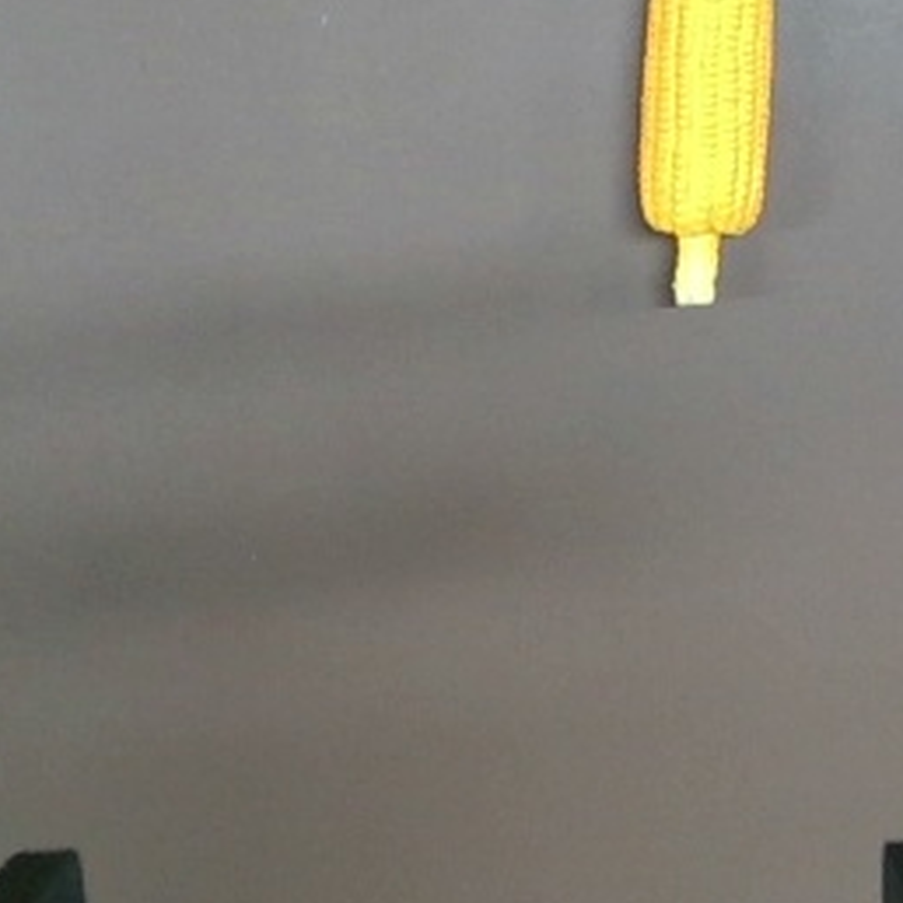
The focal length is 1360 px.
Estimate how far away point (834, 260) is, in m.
0.579
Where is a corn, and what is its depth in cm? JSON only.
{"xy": [705, 75], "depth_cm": 53.1}
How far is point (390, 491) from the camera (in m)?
0.611
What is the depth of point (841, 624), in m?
0.613
